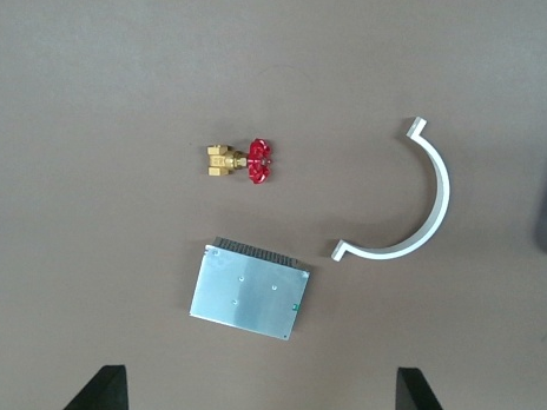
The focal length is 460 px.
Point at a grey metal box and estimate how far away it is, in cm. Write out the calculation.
Position in the image: (251, 288)
Edge pixels: (199, 274), (300, 301)
Size in the image = sqrt((300 - 199)^2 + (301 - 274)^2) = 105 px
Physical size: about 12.9 cm
Depth = focal length * physical size / size in the image = 460 * 12.9 / 105 = 56.5 cm
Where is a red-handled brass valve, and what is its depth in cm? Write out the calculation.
Position in the image: (224, 160)
Edge pixels: (209, 160), (270, 160)
Size in the image = 270 - 209 = 61 px
Physical size: about 7.2 cm
Depth = focal length * physical size / size in the image = 460 * 7.2 / 61 = 54.3 cm
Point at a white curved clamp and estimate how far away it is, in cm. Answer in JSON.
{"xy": [421, 237], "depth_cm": 55.8}
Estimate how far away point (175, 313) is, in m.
0.61
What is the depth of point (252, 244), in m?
0.59
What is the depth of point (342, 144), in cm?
55.3
